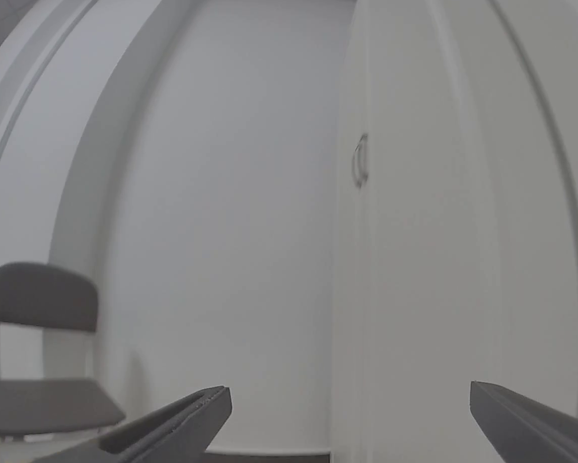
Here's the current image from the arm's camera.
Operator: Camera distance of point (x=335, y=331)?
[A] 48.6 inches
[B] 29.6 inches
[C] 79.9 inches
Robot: B
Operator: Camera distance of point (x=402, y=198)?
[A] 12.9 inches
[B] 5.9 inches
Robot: A
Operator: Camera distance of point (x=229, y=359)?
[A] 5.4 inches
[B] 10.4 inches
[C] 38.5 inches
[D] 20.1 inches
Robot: C
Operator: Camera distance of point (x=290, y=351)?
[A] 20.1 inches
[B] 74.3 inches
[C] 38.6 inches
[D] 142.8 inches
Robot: C
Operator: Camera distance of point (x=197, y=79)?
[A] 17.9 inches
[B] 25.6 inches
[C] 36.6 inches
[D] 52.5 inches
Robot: D
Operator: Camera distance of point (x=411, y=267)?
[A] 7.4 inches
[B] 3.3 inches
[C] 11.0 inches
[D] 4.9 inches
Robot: C
